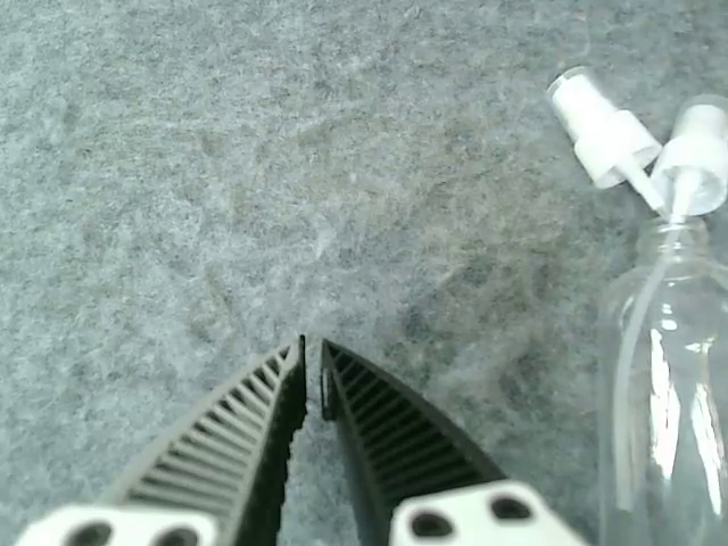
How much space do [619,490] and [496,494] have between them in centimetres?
7.3

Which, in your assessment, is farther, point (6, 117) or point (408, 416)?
point (6, 117)

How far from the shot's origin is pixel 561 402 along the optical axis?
0.468ft

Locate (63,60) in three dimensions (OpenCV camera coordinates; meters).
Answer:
(-0.109, -0.079, 0.188)

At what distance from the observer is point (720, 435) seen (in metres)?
0.129

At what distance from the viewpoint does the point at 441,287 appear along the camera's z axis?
0.154 meters

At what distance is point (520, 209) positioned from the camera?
0.526ft

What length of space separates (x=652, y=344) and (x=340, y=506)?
94mm

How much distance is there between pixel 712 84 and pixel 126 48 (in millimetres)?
204

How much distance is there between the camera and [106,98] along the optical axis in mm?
181

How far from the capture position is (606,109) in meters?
0.164

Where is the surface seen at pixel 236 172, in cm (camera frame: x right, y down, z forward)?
(-4.2, -3.4, 16.9)

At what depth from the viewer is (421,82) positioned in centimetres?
17.7

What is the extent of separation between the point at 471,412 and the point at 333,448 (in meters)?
0.039

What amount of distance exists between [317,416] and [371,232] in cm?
5.8

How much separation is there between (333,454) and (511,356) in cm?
5.7

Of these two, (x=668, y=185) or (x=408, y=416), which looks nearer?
(x=408, y=416)

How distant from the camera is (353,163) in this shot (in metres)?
0.168

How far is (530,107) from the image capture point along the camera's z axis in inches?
6.73

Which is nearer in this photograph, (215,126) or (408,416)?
(408,416)

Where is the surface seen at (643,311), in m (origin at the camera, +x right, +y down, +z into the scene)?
(0.077, 0.010, 0.141)
